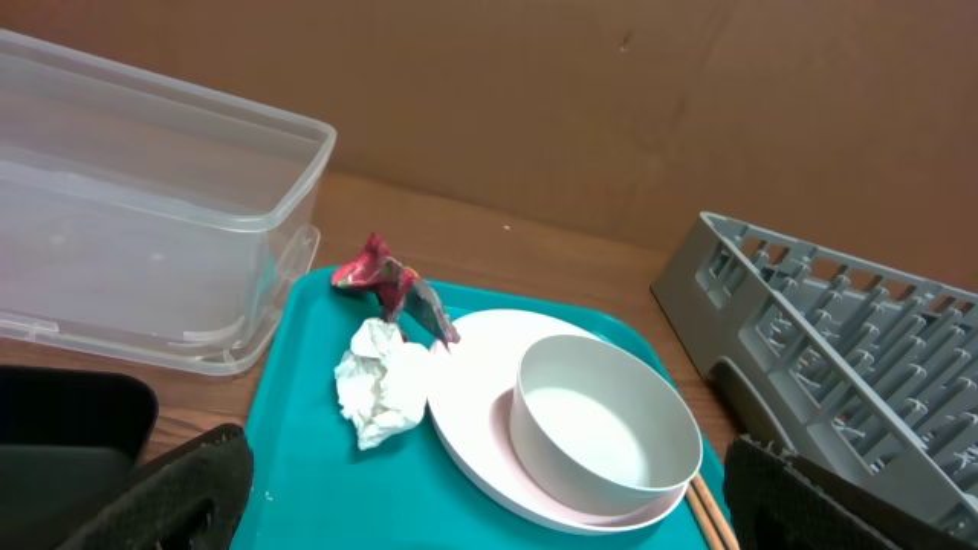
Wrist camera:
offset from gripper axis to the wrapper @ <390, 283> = 6 cm left; 7 cm down.
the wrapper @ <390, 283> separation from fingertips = 24 cm.
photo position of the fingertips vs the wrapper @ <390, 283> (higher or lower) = Lower.
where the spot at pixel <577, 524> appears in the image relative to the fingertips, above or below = Below.
